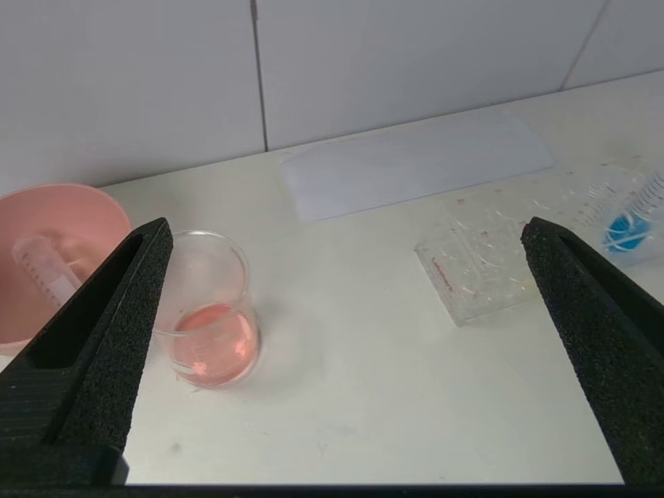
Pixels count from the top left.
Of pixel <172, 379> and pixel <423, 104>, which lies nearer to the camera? Pixel <172, 379>
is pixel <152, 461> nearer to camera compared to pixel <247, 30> Yes
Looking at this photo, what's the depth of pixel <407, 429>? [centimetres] 34.3 cm
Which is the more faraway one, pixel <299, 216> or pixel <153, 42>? Pixel <299, 216>
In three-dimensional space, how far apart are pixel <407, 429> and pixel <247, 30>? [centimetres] 36.0 cm
